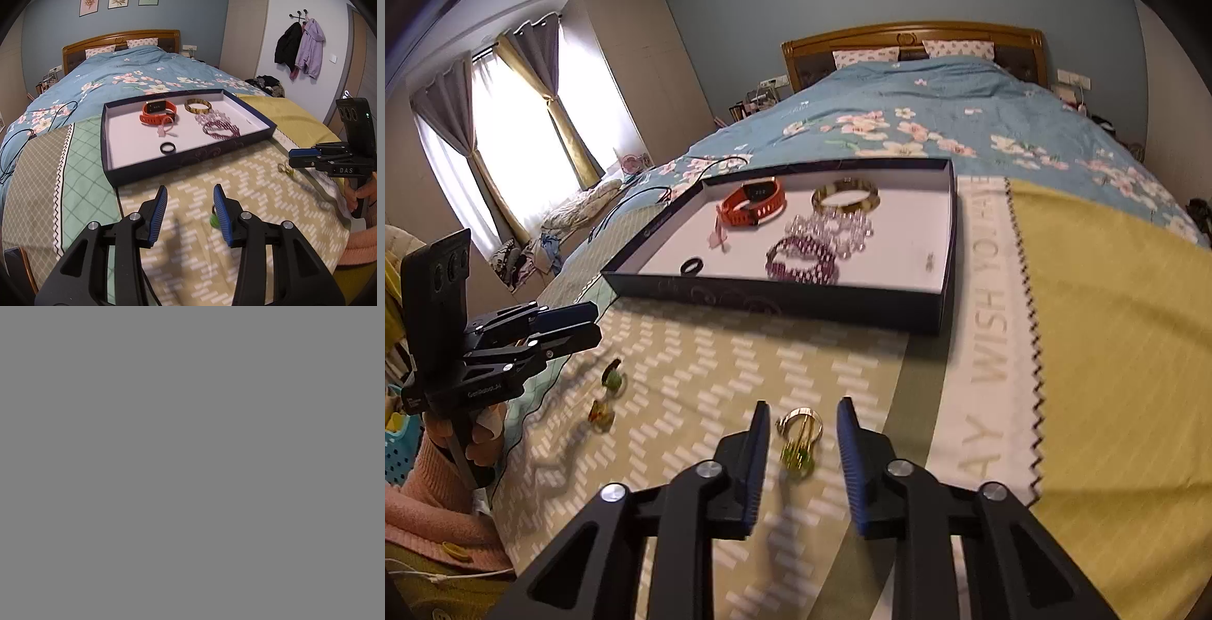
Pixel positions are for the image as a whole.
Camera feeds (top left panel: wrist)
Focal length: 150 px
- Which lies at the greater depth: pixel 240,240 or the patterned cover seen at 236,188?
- the patterned cover seen at 236,188
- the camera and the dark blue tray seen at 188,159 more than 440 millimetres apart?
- no
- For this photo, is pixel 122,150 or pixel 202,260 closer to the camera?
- pixel 202,260
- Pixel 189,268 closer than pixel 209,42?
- yes
